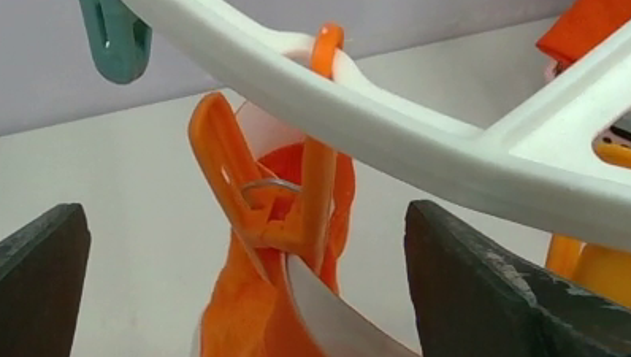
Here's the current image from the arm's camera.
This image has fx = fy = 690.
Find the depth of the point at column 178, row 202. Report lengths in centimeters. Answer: 60.7 centimeters.
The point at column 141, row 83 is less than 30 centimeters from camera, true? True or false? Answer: False.
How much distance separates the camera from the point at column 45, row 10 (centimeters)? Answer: 56.9 centimeters.
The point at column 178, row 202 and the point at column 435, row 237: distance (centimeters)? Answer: 50.1 centimeters.
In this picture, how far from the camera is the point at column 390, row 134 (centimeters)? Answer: 11.0 centimeters.
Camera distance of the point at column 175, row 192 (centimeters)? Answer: 61.3 centimeters.
